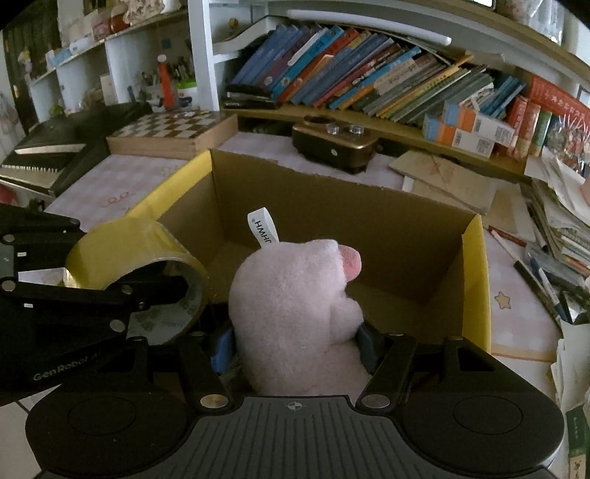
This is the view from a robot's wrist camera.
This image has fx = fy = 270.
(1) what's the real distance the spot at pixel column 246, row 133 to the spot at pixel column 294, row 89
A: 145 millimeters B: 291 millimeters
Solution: A
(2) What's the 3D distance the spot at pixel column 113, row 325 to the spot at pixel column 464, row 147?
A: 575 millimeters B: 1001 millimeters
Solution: A
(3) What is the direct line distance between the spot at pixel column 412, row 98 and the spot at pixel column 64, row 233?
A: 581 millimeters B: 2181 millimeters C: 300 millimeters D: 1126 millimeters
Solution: A
